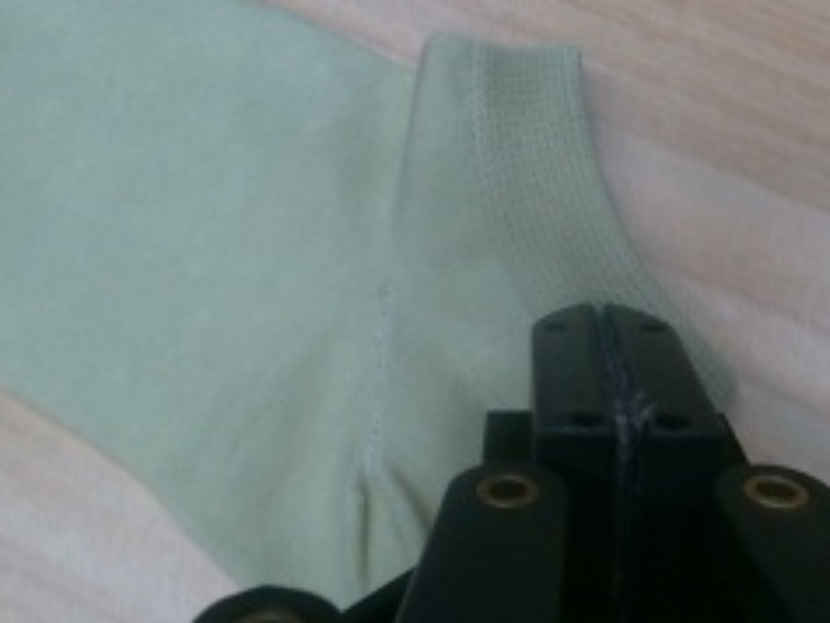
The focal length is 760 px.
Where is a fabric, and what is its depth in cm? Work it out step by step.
Pixel: (236, 232)
Opposite edges: (154, 486), (256, 3)
Span in pixels = √((256 − 154)² + (486 − 3)²) = 494 px
True span ≈ 8.6 cm
Depth = focal length × true span ÷ span in pixels = 760 × 8.6 ÷ 494 = 13.2 cm
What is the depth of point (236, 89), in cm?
13.3
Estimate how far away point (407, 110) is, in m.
0.129
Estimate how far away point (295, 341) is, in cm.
11.7
